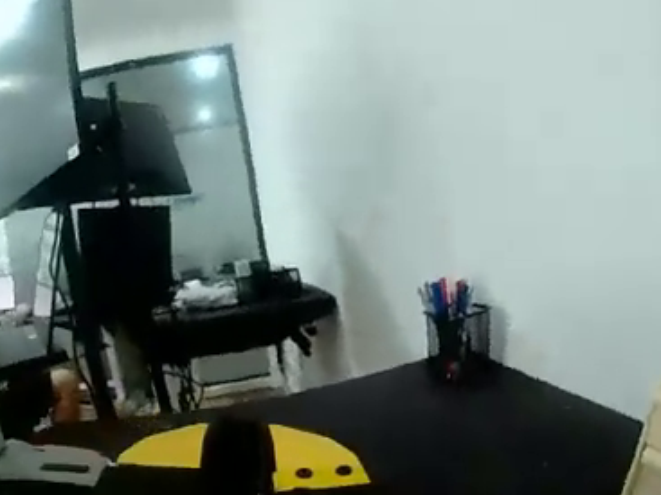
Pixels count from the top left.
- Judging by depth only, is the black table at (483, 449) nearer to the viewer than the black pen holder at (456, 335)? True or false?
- True.
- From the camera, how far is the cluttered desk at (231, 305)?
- 4.0 ft.
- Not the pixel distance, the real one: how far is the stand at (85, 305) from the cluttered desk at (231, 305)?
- 2.0 ft.
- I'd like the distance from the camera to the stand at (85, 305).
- 2.1 ft.
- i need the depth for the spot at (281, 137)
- 5.1 ft.
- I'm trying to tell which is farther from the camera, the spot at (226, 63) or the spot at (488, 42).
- The spot at (226, 63).
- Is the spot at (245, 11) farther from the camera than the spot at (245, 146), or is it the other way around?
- The spot at (245, 146).
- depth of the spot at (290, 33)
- 3.8 ft.
